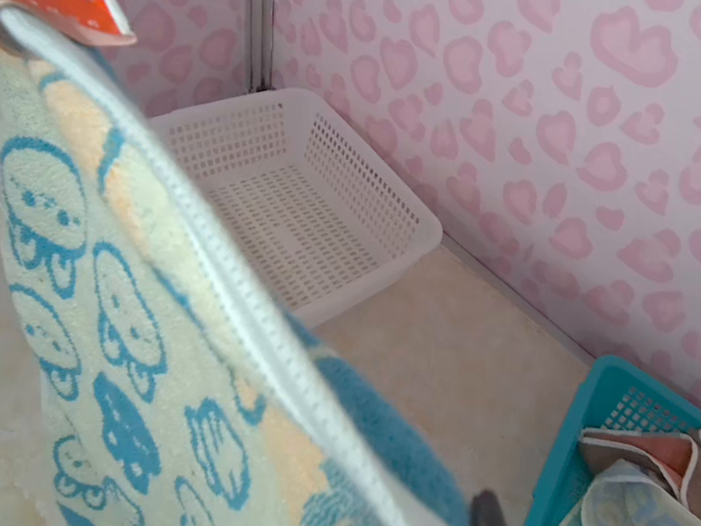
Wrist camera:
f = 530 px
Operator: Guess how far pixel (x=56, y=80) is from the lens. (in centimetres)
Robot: 13.7 cm
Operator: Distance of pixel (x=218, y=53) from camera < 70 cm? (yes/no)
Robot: no
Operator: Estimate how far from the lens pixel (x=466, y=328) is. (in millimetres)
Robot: 708 mm
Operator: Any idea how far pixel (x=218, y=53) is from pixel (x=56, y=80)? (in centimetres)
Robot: 88.3 cm
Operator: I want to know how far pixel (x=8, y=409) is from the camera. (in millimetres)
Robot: 602 mm
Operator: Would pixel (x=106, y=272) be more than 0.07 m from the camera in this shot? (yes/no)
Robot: yes
